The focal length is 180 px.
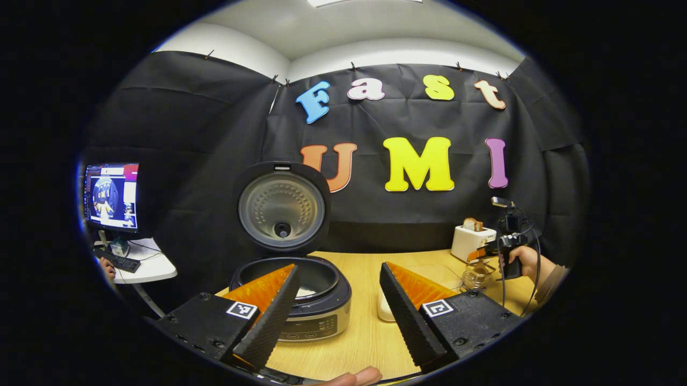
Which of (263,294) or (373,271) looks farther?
(373,271)

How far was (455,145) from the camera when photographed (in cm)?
66.4

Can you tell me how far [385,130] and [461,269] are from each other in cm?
80.3

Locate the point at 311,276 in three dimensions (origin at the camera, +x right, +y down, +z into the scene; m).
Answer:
(-0.068, 0.214, 0.346)

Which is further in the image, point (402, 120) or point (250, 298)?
point (402, 120)

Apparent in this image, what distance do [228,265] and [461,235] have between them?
1205 mm

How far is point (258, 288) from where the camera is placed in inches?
3.68

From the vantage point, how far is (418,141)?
728 millimetres

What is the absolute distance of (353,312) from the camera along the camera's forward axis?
0.317 meters

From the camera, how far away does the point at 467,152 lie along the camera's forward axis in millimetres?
642

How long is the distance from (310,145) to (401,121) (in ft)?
1.734

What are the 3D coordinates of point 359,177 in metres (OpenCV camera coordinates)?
(0.090, -0.092, 0.825)

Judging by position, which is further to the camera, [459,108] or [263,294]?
[459,108]

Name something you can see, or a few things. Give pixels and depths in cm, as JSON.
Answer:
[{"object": "toaster", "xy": [472, 242], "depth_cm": 50.8}]

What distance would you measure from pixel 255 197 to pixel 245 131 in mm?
826

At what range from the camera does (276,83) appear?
3.376 feet

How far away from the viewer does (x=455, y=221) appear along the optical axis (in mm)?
670

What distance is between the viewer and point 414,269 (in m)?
0.566
